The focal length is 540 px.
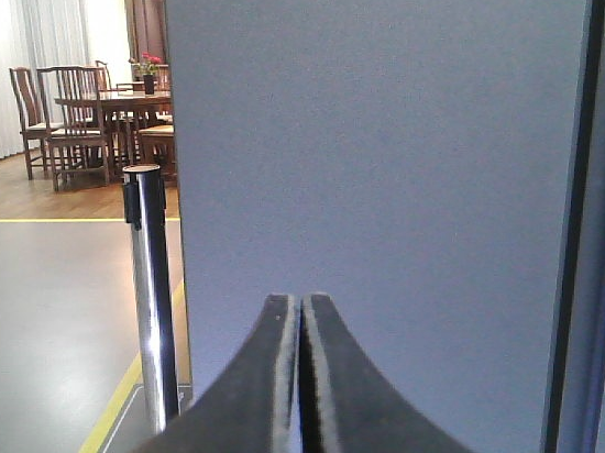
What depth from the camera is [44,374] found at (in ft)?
6.46

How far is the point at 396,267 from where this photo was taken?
0.55 meters

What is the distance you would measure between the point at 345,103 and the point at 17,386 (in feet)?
6.11

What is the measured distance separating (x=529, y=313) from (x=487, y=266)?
0.228 ft

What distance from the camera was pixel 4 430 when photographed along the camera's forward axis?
1678 millimetres

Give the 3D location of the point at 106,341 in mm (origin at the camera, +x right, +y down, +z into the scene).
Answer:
(-773, 452, 2175)

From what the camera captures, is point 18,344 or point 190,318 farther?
point 18,344

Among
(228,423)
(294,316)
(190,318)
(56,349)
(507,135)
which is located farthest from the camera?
(56,349)

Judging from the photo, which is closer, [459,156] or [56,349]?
[459,156]

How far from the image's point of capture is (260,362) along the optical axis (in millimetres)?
89

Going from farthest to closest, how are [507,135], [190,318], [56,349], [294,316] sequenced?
[56,349] → [190,318] → [507,135] → [294,316]

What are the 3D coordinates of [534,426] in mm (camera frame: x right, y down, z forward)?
(250, 216, 607)

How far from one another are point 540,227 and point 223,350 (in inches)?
13.46

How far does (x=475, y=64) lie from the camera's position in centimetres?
48.7

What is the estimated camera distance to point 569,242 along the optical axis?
0.54 m

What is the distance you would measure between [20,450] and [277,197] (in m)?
1.48

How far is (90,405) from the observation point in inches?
69.94

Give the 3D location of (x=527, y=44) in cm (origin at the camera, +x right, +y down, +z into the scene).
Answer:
(19.9, -16.2, 47.9)

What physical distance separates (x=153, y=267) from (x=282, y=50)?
0.58 m

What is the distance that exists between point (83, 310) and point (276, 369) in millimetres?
2592

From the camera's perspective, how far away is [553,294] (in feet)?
1.84

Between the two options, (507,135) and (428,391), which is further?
(428,391)

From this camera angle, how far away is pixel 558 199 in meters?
0.53
